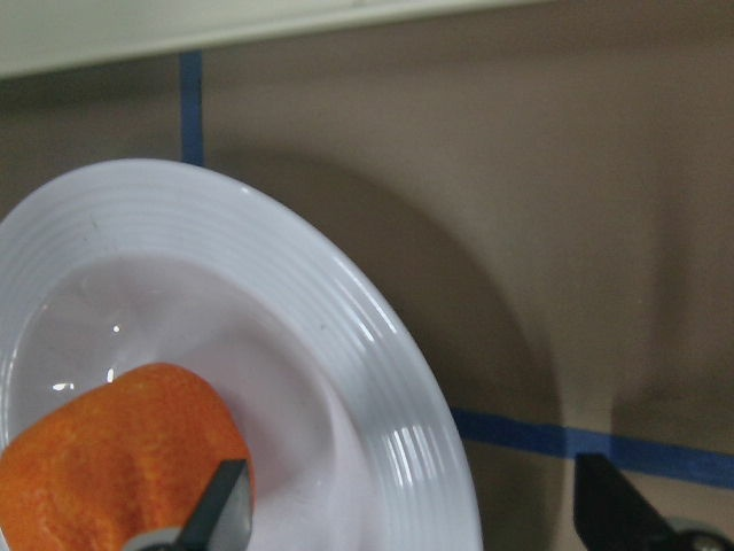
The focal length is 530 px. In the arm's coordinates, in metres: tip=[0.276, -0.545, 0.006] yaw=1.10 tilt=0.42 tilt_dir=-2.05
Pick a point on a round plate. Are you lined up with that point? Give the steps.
Round plate: at (135, 263)
Going straight down, the gripper lands at: (409, 471)
Error right in the picture ~ -0.093 m
Error up in the picture ~ 0.062 m
Picture right, in the arm's axes = (cos(yaw), sin(yaw)) = (cos(1.10), sin(1.10)) = (0.454, 0.891)
Picture up, in the arm's axes = (-sin(yaw), cos(yaw)) = (-0.891, 0.454)
Move = error right * picture right + error up * picture up = -0.093 * (0.454, 0.891) + 0.062 * (-0.891, 0.454) = (-0.097, -0.055) m
Target = tip + move = (0.276, -0.545) + (-0.097, -0.055) = (0.179, -0.600) m
Length of the move = sqrt((-0.097)**2 + (-0.055)**2) = 0.112 m
Lined up (within 0.02 m)? 0.112 >= 0.02, so no
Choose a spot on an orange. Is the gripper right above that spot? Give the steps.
Orange: at (118, 465)
Going straight down, the gripper lands at: (409, 471)
Error right in the picture ~ -0.082 m
Error up in the picture ~ 0.002 m
Picture right, in the arm's axes = (cos(yaw), sin(yaw)) = (cos(1.10), sin(1.10)) = (0.454, 0.891)
Picture up, in the arm's axes = (-sin(yaw), cos(yaw)) = (-0.891, 0.454)
Move = error right * picture right + error up * picture up = -0.082 * (0.454, 0.891) + 0.002 * (-0.891, 0.454) = (-0.039, -0.072) m
Target = tip + move = (0.276, -0.545) + (-0.039, -0.072) = (0.237, -0.617) m
Length of the move = sqrt((-0.039)**2 + (-0.072)**2) = 0.082 m
Lined up (within 0.02 m)? 0.082 >= 0.02, so no
